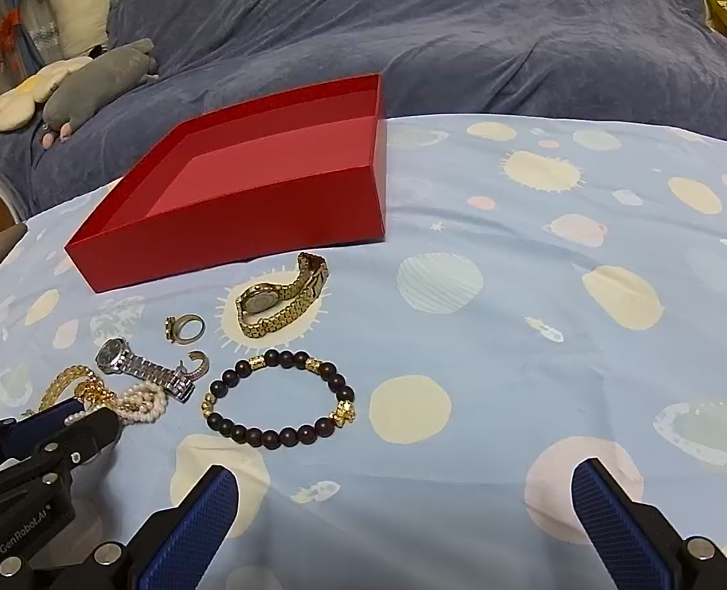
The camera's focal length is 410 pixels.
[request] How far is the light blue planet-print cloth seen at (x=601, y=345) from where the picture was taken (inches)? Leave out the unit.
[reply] 6.7
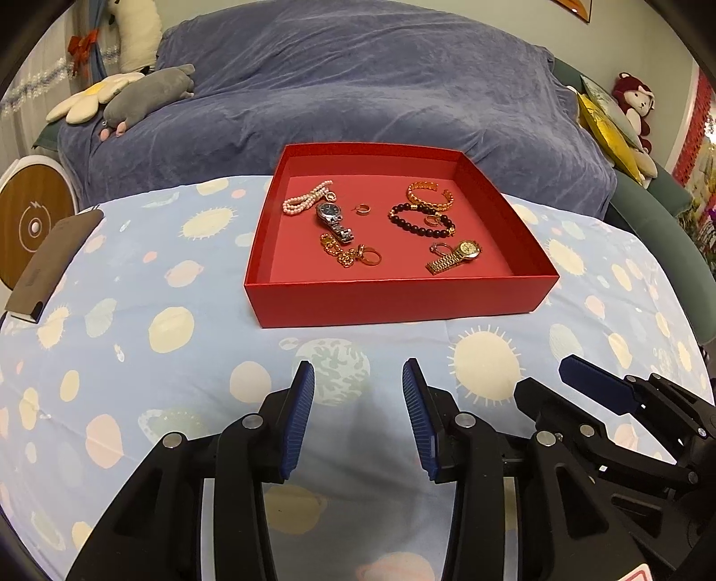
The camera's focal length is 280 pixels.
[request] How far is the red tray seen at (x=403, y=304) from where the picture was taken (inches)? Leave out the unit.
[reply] 7.5
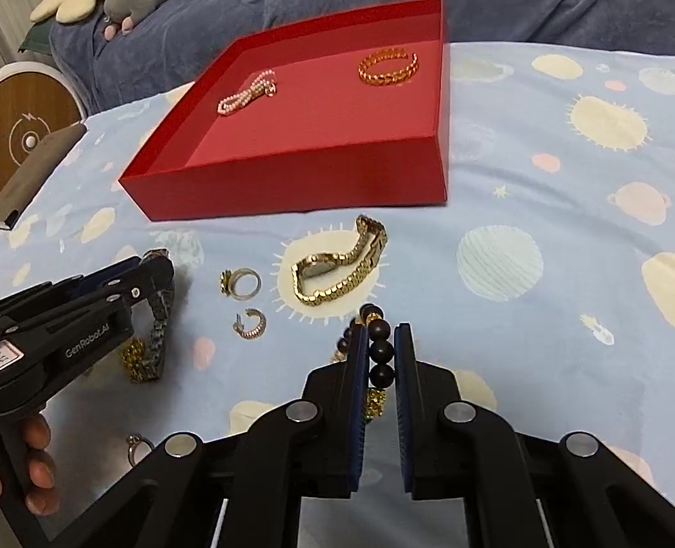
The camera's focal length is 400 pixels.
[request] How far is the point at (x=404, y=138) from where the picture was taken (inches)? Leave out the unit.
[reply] 7.4
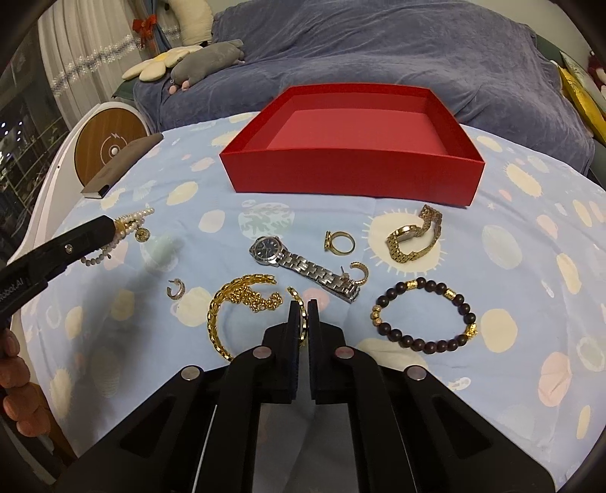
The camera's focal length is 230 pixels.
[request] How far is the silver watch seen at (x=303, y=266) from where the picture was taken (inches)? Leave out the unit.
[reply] 6.6
